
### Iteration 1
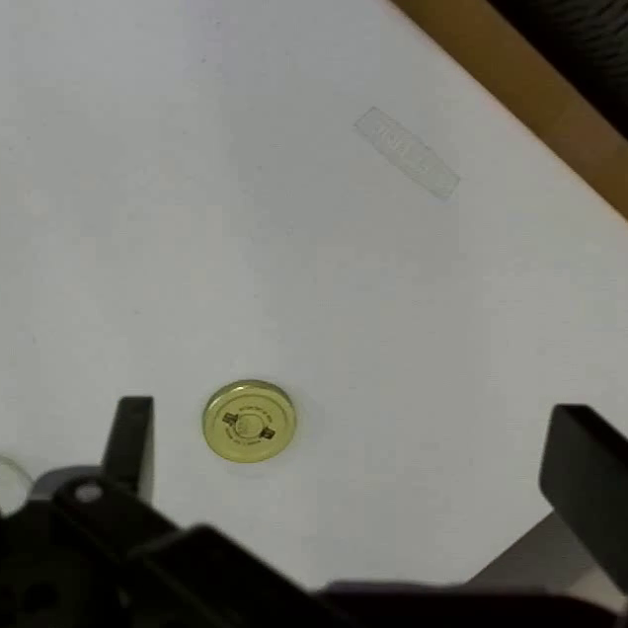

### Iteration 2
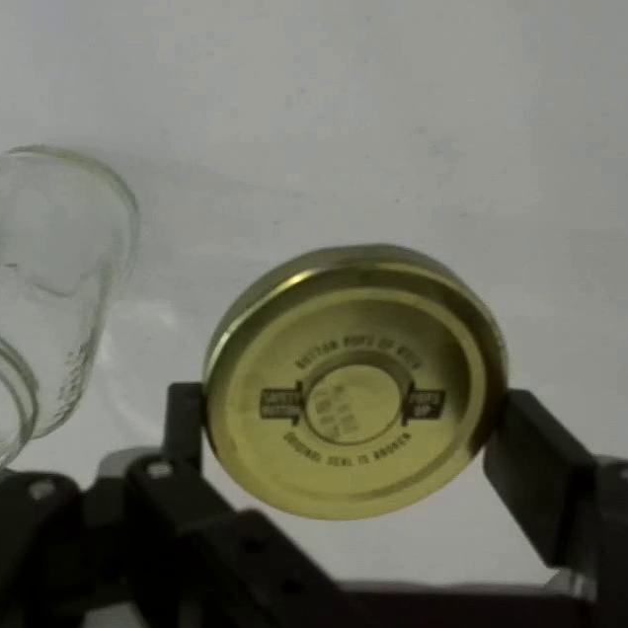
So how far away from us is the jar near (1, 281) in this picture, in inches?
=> Approx. 9.7 in
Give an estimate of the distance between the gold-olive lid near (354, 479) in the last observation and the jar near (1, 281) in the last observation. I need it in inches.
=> Approx. 5.7 in
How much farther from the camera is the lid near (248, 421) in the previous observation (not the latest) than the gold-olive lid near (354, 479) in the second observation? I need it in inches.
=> 14.1 in
